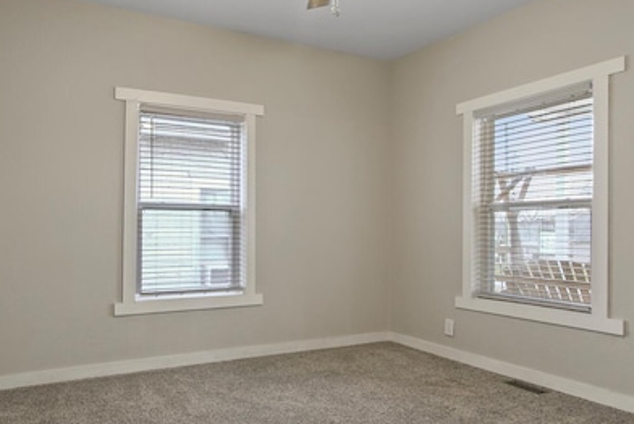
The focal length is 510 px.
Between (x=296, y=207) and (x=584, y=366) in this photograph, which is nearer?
(x=584, y=366)

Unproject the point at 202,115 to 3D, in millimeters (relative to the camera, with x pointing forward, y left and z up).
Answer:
(3824, 883, 735)

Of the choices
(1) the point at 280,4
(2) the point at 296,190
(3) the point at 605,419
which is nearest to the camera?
(3) the point at 605,419

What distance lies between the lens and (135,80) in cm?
350

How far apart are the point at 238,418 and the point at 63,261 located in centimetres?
156

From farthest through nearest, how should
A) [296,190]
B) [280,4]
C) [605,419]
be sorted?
[296,190], [280,4], [605,419]

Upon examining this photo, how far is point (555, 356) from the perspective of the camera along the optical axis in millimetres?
3456

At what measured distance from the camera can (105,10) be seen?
3398 mm

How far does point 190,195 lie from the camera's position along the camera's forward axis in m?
3.76

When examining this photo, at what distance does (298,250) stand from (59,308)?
75.2 inches

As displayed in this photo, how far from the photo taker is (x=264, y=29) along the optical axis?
3.97 m

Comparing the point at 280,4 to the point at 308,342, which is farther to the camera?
the point at 308,342

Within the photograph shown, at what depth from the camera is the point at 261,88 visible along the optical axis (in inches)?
161

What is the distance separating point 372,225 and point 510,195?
122 centimetres

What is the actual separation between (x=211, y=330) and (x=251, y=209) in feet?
3.25

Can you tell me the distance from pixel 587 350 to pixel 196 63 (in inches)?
128

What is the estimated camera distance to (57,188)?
3.18m

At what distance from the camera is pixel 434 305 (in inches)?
171

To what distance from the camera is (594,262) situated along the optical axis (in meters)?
3.27

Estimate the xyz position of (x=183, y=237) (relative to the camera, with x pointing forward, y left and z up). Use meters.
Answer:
(3.73, 1.02, -0.19)

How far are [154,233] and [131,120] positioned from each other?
2.70 feet

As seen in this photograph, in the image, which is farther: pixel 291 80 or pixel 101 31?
pixel 291 80

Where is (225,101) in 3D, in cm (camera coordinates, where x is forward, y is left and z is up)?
(388, 72, 85)
